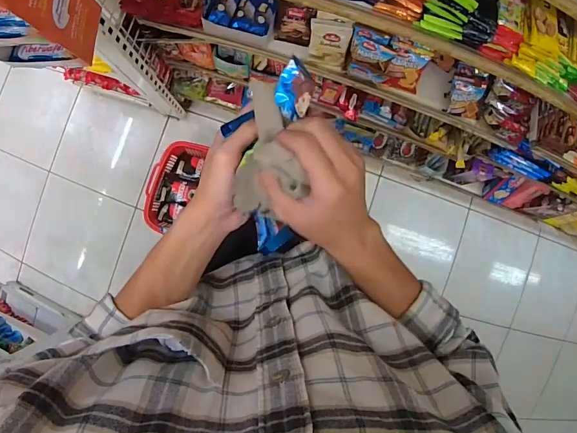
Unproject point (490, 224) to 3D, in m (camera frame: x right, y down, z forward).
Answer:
(0.754, 0.053, 1.340)

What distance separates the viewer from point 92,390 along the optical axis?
226 mm

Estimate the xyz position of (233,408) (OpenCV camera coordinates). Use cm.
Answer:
(-3.1, 13.0, 24.5)

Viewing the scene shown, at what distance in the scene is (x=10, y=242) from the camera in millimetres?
1214

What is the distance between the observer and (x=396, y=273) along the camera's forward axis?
1.252ft

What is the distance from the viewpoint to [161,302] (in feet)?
1.222

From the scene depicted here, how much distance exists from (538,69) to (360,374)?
50.7 centimetres

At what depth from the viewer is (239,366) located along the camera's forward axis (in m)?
0.300

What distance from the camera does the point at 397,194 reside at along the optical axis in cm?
131.4

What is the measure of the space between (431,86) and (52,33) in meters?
0.692

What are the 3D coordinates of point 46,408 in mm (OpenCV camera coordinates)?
(-137, 124, 189)

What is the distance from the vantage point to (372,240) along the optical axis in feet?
1.218

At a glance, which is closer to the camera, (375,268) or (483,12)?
(375,268)

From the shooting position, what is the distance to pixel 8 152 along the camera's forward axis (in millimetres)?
1214

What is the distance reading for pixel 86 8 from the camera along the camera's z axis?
1.411ft

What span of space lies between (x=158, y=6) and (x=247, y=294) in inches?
22.17

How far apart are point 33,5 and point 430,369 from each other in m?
0.519

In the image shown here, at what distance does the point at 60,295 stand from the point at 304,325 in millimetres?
1174

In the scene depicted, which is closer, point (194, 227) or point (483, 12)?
point (194, 227)

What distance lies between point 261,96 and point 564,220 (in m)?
1.242
